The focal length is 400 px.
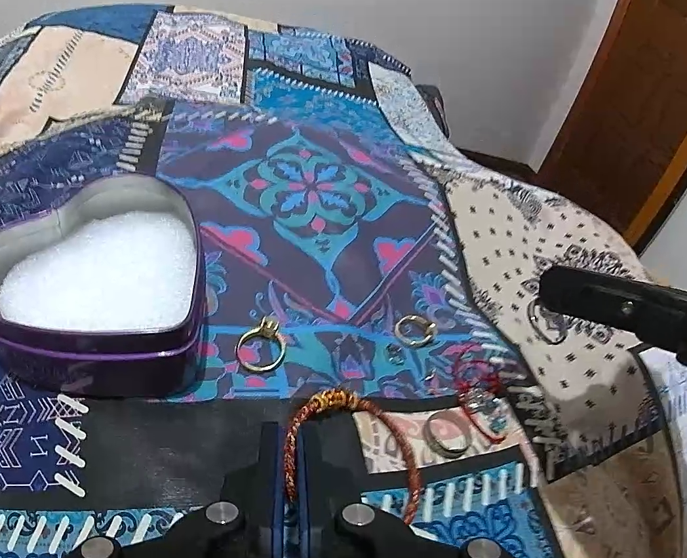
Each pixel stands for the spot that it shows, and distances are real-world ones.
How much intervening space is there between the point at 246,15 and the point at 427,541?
150.8 centimetres

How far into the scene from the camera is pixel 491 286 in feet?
0.87

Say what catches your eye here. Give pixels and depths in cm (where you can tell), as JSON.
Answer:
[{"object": "bed", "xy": [324, 193], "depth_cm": 24.1}, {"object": "braided bracelet", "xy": [335, 399]}, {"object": "heart-shaped tin", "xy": [88, 298], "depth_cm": 12.3}]

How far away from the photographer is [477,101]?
1.74 meters

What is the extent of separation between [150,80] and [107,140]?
0.33 m

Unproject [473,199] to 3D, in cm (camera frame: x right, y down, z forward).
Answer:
(10.4, -6.5, 30.6)

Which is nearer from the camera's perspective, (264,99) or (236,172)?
(236,172)

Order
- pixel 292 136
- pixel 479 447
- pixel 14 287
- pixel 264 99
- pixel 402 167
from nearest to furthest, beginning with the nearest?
pixel 14 287, pixel 479 447, pixel 292 136, pixel 402 167, pixel 264 99

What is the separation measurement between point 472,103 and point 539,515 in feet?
6.37

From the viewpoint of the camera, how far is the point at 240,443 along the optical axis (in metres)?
0.12

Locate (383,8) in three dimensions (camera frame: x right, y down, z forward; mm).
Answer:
(184, -1038, 1282)

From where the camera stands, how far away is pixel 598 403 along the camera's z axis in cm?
20.2

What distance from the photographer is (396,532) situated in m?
0.07

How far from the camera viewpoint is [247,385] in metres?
0.14

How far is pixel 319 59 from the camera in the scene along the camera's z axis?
640 millimetres

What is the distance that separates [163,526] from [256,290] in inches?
4.35

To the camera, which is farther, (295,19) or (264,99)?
(295,19)

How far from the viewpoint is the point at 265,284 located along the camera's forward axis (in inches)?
7.25
